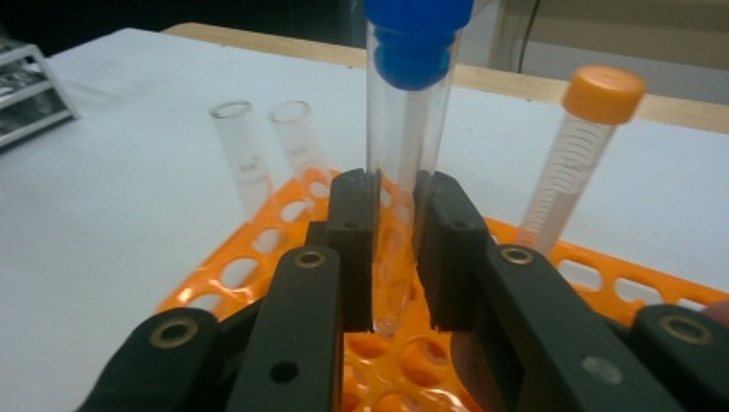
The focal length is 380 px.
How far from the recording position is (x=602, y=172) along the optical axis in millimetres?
281

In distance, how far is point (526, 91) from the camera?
0.419 meters

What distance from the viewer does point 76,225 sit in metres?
0.266

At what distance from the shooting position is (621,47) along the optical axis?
127.3cm

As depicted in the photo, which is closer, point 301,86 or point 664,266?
point 664,266

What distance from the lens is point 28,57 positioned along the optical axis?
338mm

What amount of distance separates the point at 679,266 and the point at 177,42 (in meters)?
0.608

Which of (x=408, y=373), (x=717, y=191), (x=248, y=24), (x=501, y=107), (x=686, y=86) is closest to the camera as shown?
(x=408, y=373)

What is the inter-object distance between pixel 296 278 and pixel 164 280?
0.652 ft

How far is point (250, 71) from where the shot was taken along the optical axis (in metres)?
0.445

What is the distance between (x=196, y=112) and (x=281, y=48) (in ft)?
0.721

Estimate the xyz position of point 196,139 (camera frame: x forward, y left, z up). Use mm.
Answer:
(341, 153, 60)

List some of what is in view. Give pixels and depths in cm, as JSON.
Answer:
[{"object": "orange rack", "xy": [277, 213], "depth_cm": 18.4}]

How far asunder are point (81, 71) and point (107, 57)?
0.146 feet

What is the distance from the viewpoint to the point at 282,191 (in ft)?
0.686

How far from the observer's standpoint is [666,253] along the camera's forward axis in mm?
223

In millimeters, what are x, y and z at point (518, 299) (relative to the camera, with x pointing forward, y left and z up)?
(61, -25, -15)

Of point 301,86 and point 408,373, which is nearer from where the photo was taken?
point 408,373
